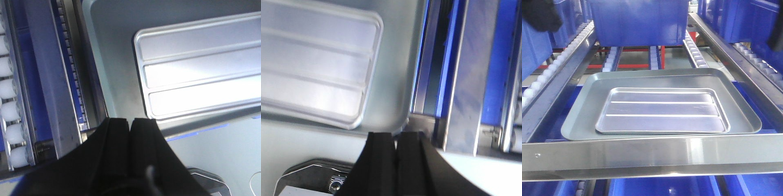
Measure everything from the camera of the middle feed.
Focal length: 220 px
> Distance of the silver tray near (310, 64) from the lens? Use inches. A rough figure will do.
11 in
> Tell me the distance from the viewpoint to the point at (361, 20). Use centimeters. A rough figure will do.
27 cm
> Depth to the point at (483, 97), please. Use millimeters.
240 mm
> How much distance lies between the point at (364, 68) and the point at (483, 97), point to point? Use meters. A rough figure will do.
0.14 m
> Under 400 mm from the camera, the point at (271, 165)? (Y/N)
N
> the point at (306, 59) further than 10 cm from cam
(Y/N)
Y
